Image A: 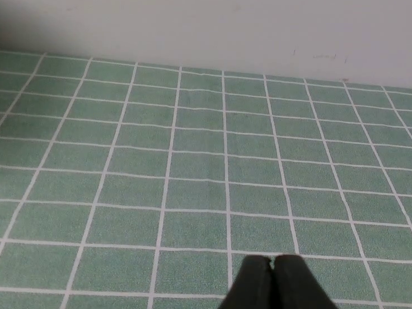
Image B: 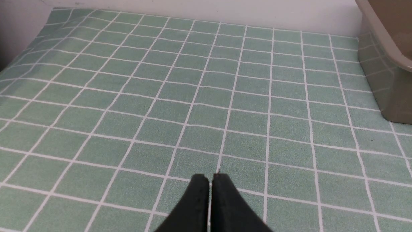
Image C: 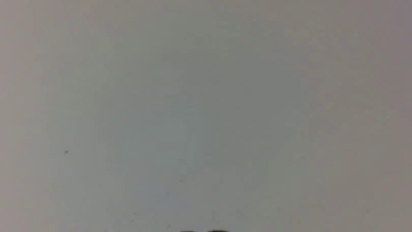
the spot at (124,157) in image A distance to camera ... 41 centimetres
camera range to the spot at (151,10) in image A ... 54 centimetres
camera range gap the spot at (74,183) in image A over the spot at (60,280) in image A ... 7 centimetres
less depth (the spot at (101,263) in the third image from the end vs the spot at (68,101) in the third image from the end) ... the spot at (101,263) in the third image from the end
